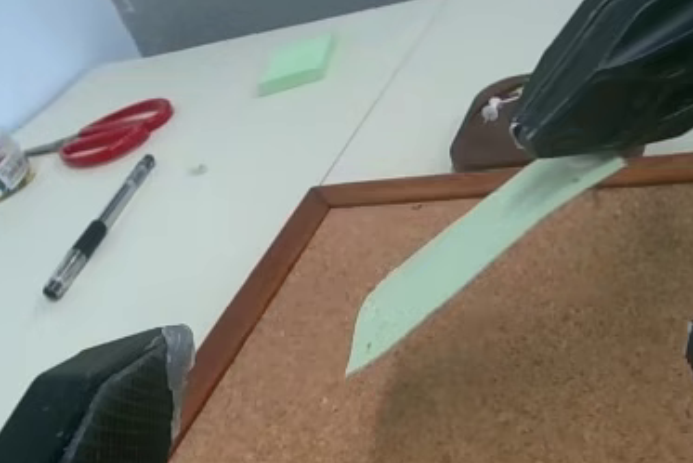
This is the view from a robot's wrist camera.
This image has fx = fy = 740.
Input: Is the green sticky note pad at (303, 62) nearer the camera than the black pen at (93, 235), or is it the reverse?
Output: black pen
